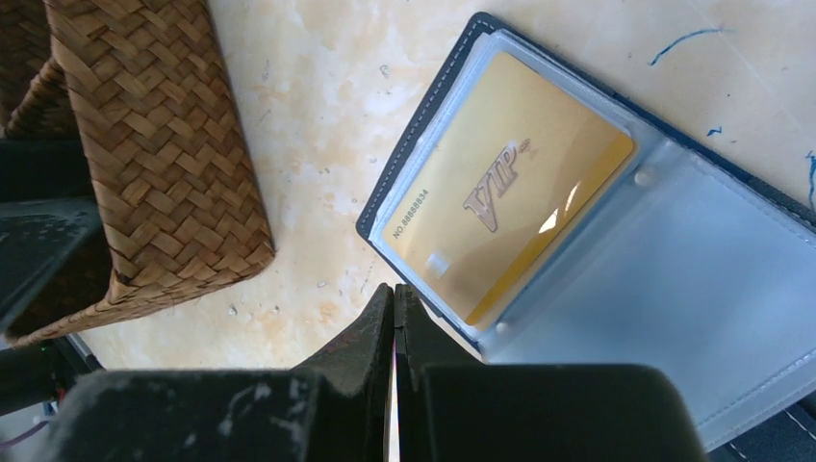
what is distance of the gold card to the camera
Answer in inches. Format: JSON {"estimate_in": 5.4}
For my depth test, please say which of the wicker basket at (134, 47) and the card holder is the farther object. Format: JSON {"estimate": "wicker basket"}
Check whether the width of the gold card is under 5 inches. Format: JSON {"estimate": true}
How long is the gold card (inches)? Format: JSON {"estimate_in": 3.3}
